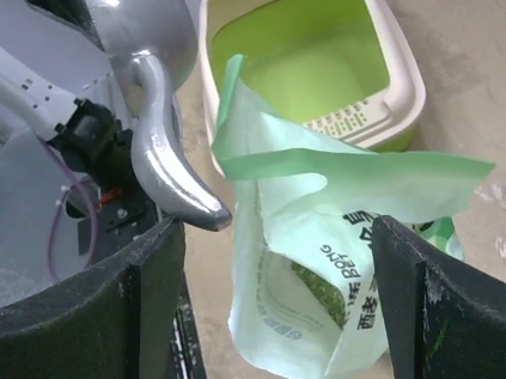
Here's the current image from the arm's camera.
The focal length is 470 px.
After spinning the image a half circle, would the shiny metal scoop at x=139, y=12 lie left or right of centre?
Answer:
right
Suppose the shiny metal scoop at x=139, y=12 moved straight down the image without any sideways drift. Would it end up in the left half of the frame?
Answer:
yes
